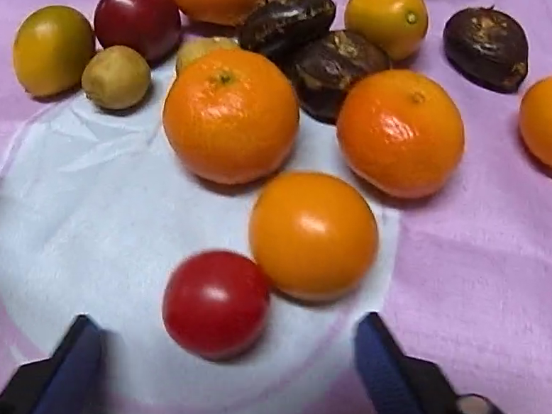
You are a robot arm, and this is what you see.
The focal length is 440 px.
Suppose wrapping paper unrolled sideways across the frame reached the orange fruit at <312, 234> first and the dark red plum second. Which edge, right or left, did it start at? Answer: right
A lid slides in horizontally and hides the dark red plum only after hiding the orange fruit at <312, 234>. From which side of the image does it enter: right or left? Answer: right
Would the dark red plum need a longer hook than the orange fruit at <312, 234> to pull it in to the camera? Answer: yes
